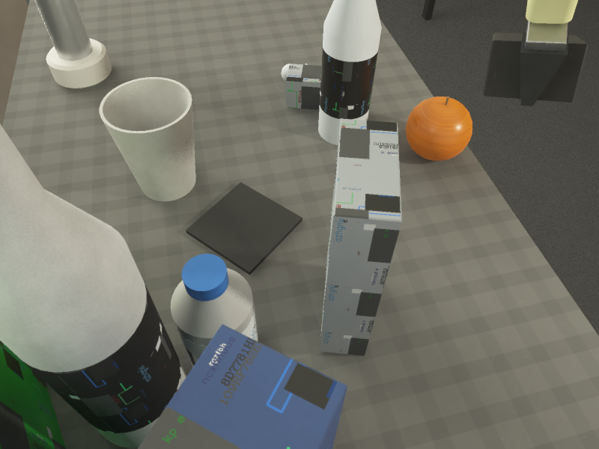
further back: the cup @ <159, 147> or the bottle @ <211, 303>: The cup
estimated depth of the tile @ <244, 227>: 499mm
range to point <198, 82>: 665mm
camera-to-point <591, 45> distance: 2133mm
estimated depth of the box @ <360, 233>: 285mm
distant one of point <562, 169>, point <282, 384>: Point <562, 169>
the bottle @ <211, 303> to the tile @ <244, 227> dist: 181mm
